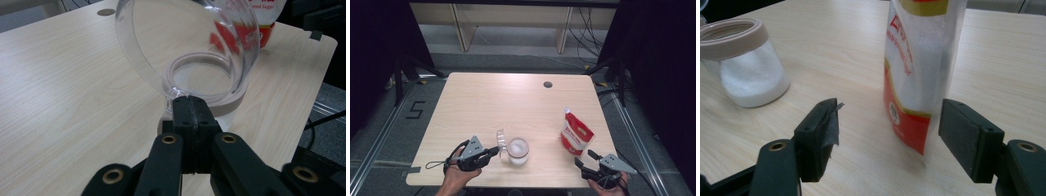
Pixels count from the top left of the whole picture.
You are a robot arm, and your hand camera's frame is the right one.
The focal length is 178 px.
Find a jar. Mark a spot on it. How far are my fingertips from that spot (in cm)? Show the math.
Where the fingertips would meet: at (886, 111), depth ≈ 11.2 cm
Jar: at (751, 61), depth ≈ 20.6 cm
Forward = object depth − fingertip depth = 20.6 − 11.2 = 9.4 cm
Right of the fingertips ≈ -15.1 cm
Down from the fingertips ≈ -5.2 cm
Total distance = √(forward² + right² + down²) = √(9.4² + (-15.1)² + (-5.2)²) = 18.5 cm
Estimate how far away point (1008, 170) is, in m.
0.06
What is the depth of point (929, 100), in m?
0.12
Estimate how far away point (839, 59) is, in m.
0.32
